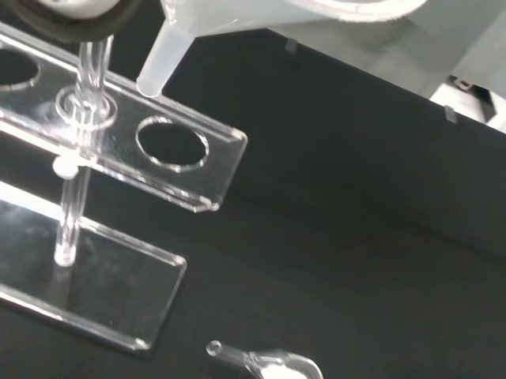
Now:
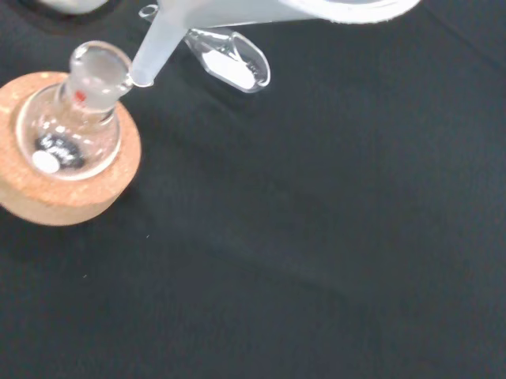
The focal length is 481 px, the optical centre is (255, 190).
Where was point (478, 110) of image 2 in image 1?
out of view
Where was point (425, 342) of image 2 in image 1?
out of view
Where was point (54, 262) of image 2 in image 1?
out of view
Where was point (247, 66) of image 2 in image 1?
[303, 375]
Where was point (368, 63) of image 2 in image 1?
[426, 332]
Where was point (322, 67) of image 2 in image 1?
[378, 350]
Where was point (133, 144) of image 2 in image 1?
out of view
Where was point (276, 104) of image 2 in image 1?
out of view
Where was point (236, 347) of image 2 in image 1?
out of view
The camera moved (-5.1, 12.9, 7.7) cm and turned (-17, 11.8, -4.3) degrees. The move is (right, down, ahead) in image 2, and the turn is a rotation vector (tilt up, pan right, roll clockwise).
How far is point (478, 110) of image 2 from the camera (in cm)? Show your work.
In image 1: out of view, so can't triangulate
Estimated depth: about 59.6 cm
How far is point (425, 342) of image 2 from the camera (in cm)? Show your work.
In image 1: out of view, so can't triangulate
Estimated depth: about 38.8 cm
